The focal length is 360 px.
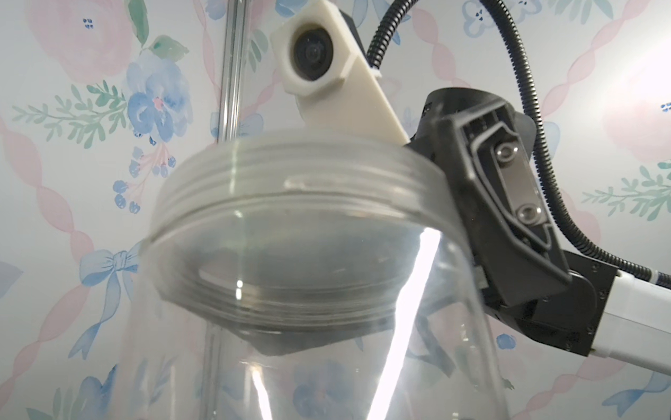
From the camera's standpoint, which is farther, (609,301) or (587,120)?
(587,120)

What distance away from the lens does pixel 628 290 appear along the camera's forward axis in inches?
9.49

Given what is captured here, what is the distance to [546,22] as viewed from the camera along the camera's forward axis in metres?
0.626

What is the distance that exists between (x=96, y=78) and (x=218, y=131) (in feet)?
0.915

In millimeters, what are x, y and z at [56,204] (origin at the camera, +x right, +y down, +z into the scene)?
(-378, -7, 456)

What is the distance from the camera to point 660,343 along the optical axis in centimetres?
24.5

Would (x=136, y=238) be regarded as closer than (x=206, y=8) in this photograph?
Yes

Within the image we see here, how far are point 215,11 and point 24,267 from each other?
553 millimetres

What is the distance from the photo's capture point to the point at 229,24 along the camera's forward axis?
0.753 meters

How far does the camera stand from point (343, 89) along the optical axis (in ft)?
0.547

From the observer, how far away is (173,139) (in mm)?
644

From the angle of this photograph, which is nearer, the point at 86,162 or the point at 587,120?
the point at 86,162

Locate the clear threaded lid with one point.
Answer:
(295,215)

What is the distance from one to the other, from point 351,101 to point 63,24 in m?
0.488

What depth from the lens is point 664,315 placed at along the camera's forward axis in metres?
0.244

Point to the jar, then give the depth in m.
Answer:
(306, 402), 0.062 m

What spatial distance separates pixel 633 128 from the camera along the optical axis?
59.9 cm

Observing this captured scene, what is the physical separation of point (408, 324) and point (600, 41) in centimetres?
72.0

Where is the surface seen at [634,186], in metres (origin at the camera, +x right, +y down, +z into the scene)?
(0.469, -0.033, 0.598)
